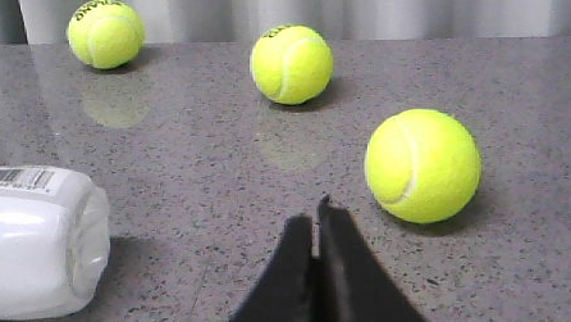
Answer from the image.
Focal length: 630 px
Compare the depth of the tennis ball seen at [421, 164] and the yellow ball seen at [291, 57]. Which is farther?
yellow ball
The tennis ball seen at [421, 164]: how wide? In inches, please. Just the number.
2.6
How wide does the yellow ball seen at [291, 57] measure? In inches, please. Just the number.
2.6
